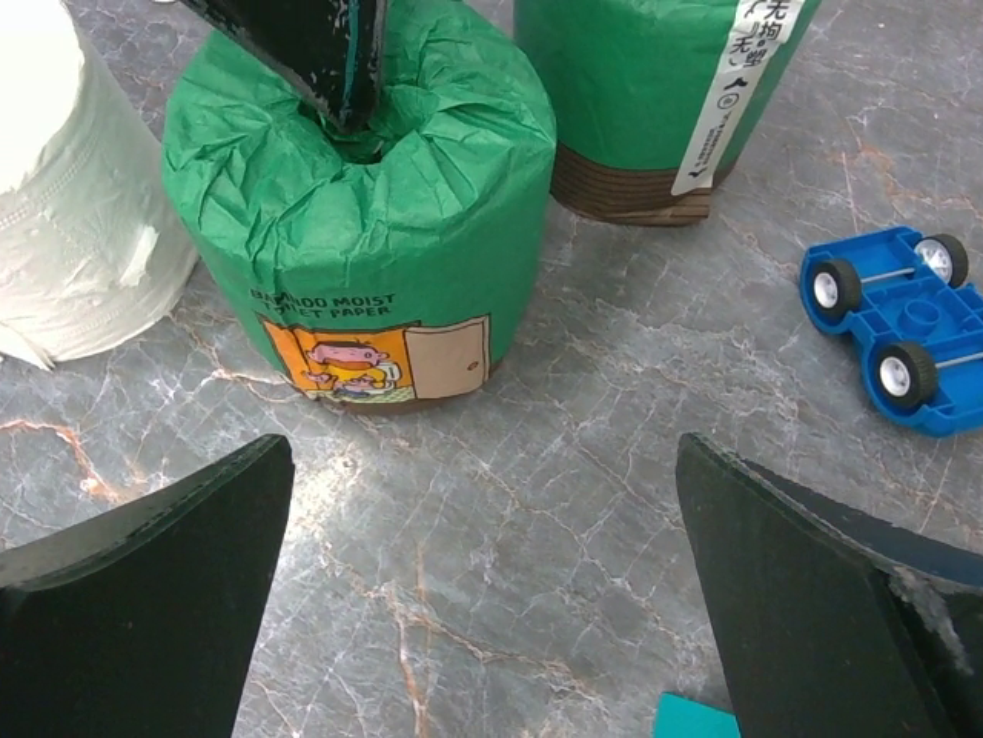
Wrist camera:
Q: Looking at the blue toy car, would the mat-side green roll at <369, 234> have to come closer to the camera or go farther from it to end up there?
A: farther
Q: Which is it in the photo: is the blue toy car to the left or to the right of the bare white roll at <11, 222>?
A: right
Q: what side of the mat-side green roll at <369, 234> is the gripper on, horizontally speaking, in this image?
A: right
Q: Toward the mat-side green roll at <369, 234>, does the blue toy car need to move up or down in the image?
A: up
